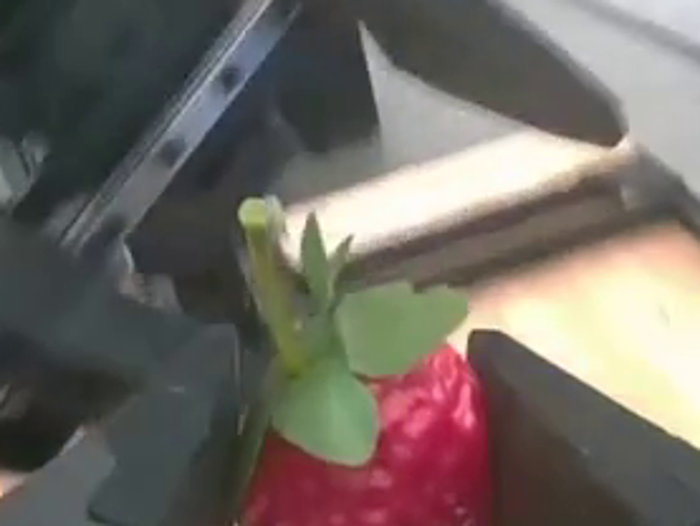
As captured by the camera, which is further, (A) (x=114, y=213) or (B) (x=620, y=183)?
(B) (x=620, y=183)

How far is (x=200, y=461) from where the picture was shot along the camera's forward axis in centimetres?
6.9

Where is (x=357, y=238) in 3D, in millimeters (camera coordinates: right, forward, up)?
(5, 719, 21)

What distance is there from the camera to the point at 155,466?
6.6 cm

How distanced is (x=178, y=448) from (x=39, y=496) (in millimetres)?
13

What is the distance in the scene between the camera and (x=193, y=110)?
17.0cm

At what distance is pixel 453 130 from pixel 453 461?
247.7 cm

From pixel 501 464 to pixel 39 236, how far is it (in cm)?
10.0

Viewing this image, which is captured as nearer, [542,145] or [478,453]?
[478,453]

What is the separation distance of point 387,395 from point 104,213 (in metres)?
0.09

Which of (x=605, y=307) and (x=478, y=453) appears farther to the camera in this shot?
(x=605, y=307)

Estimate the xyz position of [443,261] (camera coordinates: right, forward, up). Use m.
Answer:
(0.073, 0.662, 0.001)

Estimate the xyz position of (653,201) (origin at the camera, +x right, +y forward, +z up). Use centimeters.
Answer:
(23.5, 66.0, 4.9)

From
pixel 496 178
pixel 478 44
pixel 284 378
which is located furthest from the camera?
pixel 496 178

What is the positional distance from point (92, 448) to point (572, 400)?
0.05 meters

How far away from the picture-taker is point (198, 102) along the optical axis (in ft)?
0.56

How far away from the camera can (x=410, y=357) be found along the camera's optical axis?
0.297ft

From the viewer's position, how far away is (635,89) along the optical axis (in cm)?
257.2

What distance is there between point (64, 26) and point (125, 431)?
0.12 meters

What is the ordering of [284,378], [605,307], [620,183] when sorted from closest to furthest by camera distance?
1. [284,378]
2. [605,307]
3. [620,183]

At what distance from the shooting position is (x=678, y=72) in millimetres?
2605

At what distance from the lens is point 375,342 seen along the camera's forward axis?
3.58 inches

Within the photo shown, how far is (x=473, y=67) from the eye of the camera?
6.01 inches
